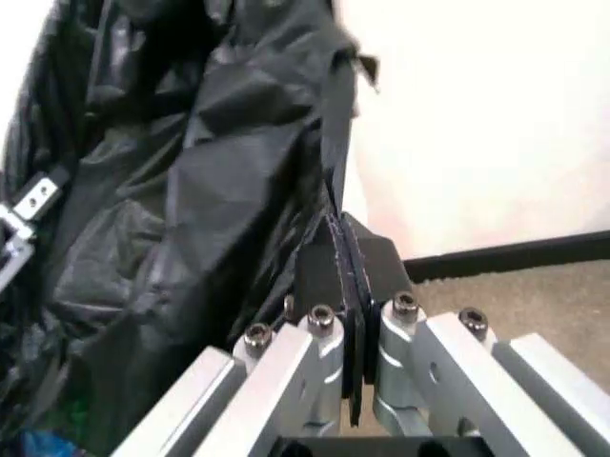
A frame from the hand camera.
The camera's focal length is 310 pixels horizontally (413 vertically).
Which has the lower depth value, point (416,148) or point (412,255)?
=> Point (416,148), by the look of it.
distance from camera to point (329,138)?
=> It's roughly 125 mm from the lens.
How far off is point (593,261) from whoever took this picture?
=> It's about 583 mm away.
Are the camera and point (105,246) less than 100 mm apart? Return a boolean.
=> False
